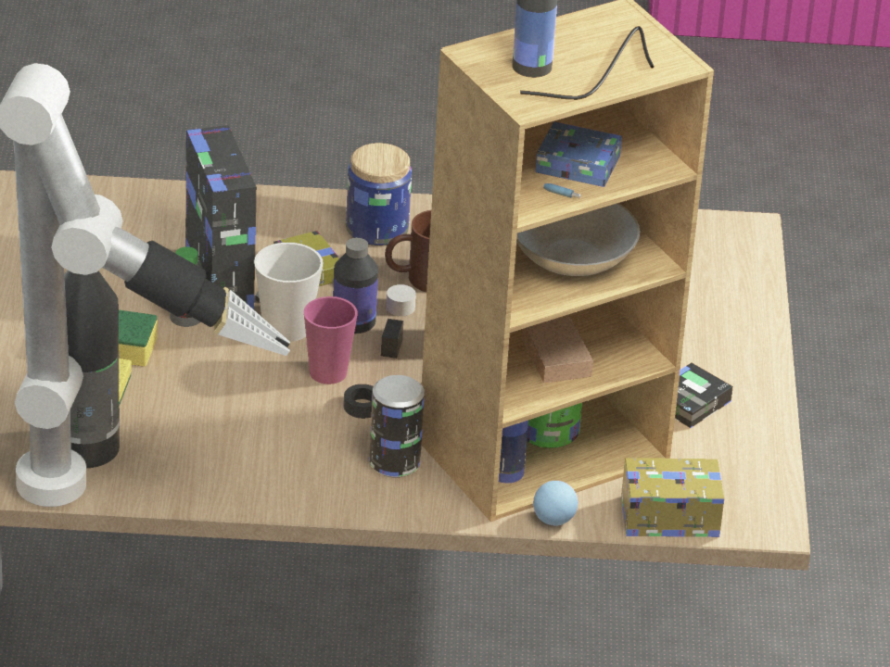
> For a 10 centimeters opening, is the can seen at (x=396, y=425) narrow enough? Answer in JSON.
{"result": true}
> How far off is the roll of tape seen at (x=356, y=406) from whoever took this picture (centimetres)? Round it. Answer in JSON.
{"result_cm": 458}
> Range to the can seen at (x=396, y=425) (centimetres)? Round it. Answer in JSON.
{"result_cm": 444}
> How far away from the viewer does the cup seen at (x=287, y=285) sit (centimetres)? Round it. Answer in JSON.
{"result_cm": 465}
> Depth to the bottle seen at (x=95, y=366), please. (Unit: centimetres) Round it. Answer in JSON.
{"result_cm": 439}
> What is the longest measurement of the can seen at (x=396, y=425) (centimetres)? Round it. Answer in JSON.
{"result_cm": 13}
